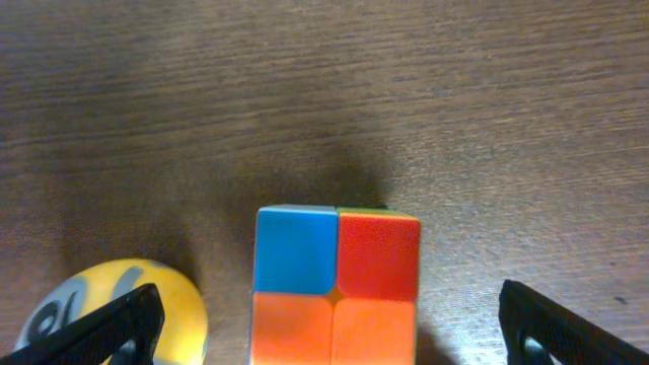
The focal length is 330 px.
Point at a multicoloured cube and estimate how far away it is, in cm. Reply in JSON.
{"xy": [337, 254], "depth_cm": 9.7}
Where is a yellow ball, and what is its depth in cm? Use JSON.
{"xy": [102, 283], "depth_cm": 10.5}
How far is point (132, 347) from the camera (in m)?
0.08
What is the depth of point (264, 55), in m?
0.15
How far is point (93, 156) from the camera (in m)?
0.15
